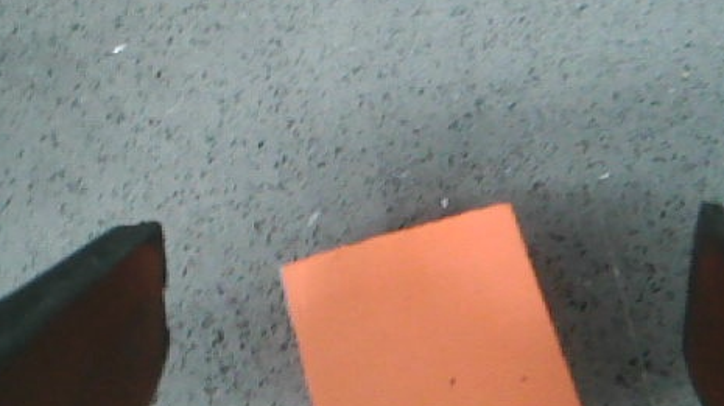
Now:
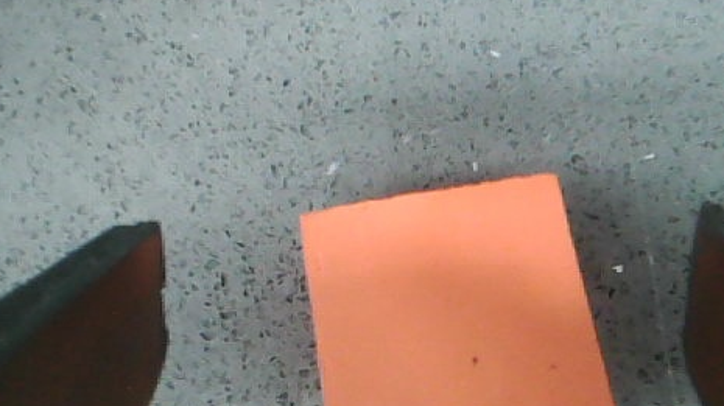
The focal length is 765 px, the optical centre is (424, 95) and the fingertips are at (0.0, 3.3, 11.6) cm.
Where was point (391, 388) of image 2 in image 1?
out of view
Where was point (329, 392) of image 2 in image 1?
out of view
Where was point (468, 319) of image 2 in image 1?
[443, 344]
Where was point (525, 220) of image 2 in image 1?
[486, 248]
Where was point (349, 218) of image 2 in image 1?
[327, 263]
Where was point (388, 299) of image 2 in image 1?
[368, 333]
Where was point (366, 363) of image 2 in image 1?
[354, 394]
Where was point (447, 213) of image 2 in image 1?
[416, 249]
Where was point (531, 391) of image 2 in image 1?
[506, 404]
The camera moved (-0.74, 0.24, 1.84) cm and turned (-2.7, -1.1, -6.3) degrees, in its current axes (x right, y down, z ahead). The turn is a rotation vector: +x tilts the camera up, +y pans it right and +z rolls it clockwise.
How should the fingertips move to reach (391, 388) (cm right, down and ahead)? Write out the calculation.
Same point in image 1: out of view, so can't triangulate
Depth by eye: about 15.5 cm
Right of the camera = (x - centre x) * depth / focal length = (391 - 424) * 15.5 / 765 = -0.7 cm
Down from the camera = (y - centre y) * depth / focal length = (388 - 95) * 15.5 / 765 = 5.9 cm
From the fingertips = (right, down, depth) - fingertips = (-0.7, 5.9, 15.5) - (0.0, 3.3, 11.6) = (-0.7, 2.6, 3.9) cm
Between the fingers? no
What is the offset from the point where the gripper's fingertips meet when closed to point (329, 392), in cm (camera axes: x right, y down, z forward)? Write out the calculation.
Same point in image 1: out of view, so can't triangulate
Depth by eye: about 15.5 cm
Right of the camera = (x - centre x) * depth / focal length = (329 - 424) * 15.5 / 765 = -1.9 cm
Down from the camera = (y - centre y) * depth / focal length = (392 - 95) * 15.5 / 765 = 6.0 cm
From the fingertips = (right, down, depth) - fingertips = (-1.9, 6.0, 15.5) - (0.0, 3.3, 11.6) = (-1.9, 2.7, 3.9) cm
Between the fingers? no
